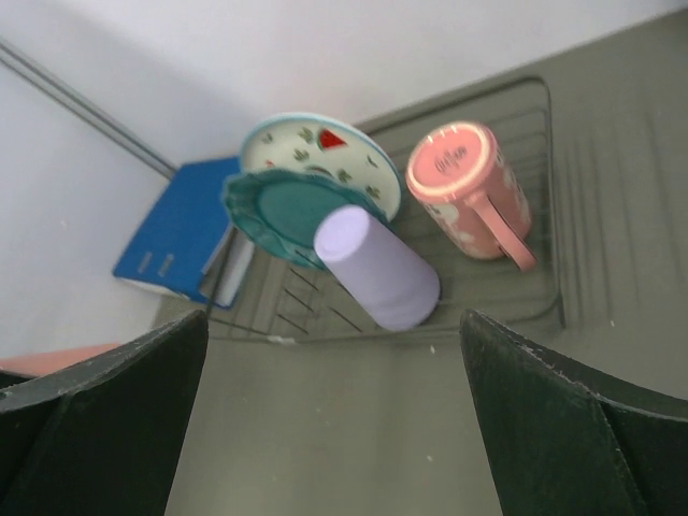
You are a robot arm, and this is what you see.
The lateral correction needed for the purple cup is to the right.
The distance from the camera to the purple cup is 39 cm.
